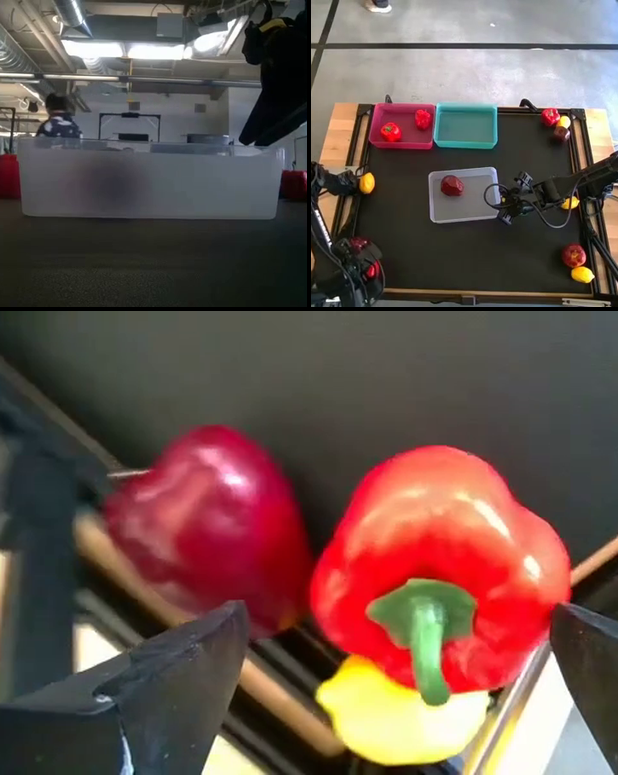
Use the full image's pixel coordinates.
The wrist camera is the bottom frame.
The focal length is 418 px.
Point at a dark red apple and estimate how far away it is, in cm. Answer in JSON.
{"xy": [210, 523], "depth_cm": 13.4}
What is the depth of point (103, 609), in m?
0.211
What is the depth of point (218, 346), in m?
0.179
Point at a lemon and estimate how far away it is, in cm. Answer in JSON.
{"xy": [402, 714], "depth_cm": 15.6}
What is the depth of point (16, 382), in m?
0.199
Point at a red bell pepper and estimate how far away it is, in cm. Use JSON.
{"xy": [439, 575], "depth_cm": 10.6}
